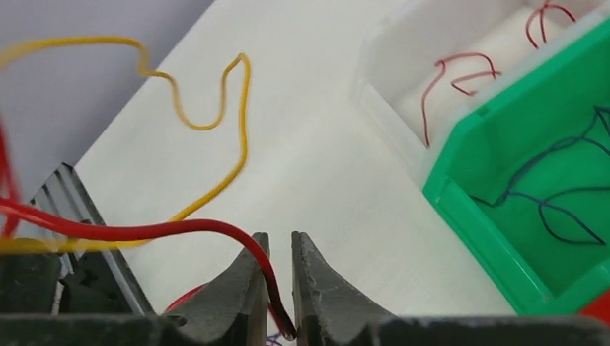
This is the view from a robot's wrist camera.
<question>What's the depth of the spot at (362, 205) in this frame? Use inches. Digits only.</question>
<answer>14.5</answer>
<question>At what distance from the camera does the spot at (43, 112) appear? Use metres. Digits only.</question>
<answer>0.608</answer>
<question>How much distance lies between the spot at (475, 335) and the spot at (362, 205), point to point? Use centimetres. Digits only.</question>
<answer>33.8</answer>
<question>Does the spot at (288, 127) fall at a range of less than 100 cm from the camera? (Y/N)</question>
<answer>Y</answer>
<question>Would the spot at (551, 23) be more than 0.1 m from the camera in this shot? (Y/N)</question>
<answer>Y</answer>
